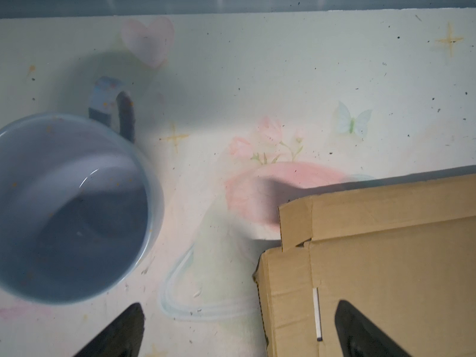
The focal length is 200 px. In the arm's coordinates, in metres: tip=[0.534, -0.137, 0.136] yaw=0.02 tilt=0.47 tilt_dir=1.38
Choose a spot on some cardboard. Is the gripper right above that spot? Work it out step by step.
Cardboard: pixel (416, 250)
Spot straight below the gripper: (227, 240)
Gap right in the image ~ 0.223 m
Gap up in the image ~ -0.016 m
Image right, in the arm's axes = (cos(yaw), sin(yaw)) = (cos(0.02), sin(0.02)) = (1.000, 0.020)
Image up, in the arm's axes = (-sin(yaw), cos(yaw)) = (-0.020, 1.000)
Move = gap right * image right + gap up * image up = 0.223 * (1.000, 0.020) + (-0.016) * (-0.020, 1.000) = (0.223, -0.012) m
Target = tip + move = (0.534, -0.137) + (0.223, -0.012) = (0.757, -0.149) m
Length of the move = sqrt(0.223**2 + (-0.012)**2) = 0.223 m
Lined up (within 0.02 m)? 0.223 >= 0.02, so no
